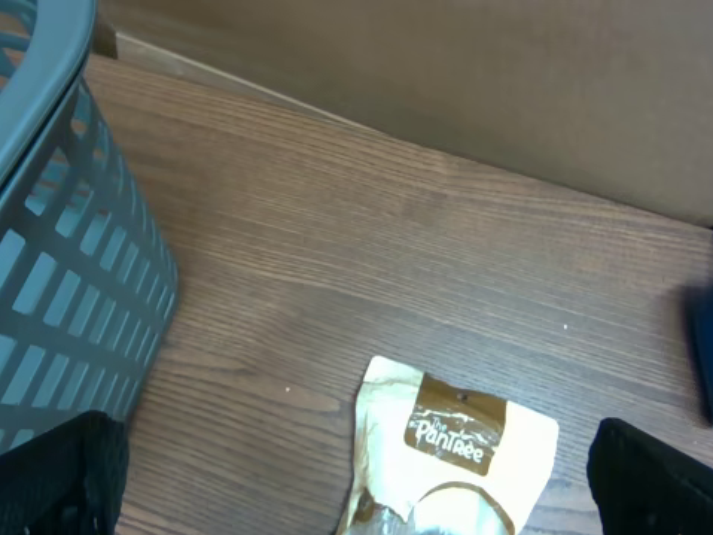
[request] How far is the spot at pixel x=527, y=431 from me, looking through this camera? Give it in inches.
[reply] Roughly 14.6 inches from the viewpoint.
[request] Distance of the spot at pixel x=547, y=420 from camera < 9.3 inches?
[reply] no
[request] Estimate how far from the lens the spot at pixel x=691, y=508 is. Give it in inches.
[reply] I'd say 2.7 inches.
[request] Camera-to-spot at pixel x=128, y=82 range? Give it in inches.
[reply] Its depth is about 19.6 inches.
